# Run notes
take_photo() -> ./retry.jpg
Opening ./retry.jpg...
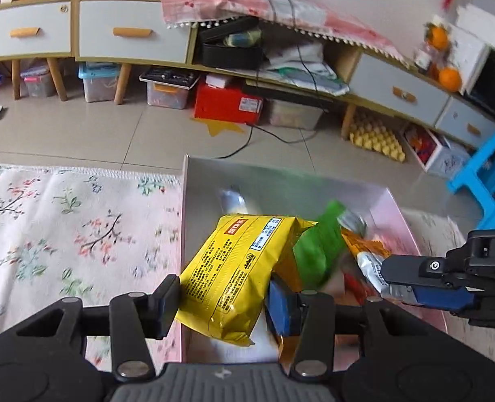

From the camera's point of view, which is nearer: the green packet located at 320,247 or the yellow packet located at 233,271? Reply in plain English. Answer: The yellow packet is the nearer one.
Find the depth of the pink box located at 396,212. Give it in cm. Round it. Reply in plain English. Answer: Somewhere near 32 cm.
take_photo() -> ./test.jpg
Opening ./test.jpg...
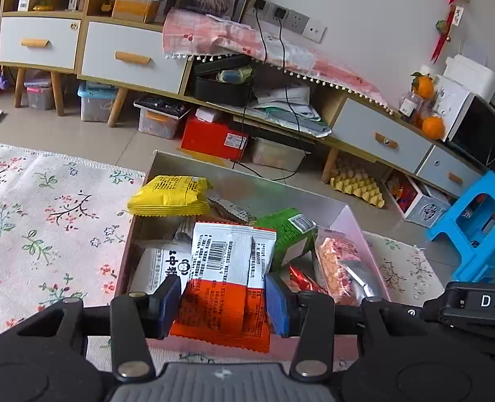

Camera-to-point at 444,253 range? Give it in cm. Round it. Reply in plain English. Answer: 117 cm.
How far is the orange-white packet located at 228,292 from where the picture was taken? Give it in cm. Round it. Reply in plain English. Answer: 14 cm from the camera.
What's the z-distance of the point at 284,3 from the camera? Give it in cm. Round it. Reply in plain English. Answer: Around 98 cm.
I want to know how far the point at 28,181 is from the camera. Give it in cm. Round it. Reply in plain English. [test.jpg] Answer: Roughly 25 cm from the viewpoint.
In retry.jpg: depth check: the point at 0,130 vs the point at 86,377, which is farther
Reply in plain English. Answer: The point at 0,130 lies farther out.
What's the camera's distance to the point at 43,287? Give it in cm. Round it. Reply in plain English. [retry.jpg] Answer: Roughly 19 cm.
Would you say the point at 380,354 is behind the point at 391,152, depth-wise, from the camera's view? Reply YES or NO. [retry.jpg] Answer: NO
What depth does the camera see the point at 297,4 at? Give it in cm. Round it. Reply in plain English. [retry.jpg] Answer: Its depth is about 79 cm.
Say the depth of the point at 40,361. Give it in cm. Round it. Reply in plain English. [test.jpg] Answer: The depth is 5 cm.
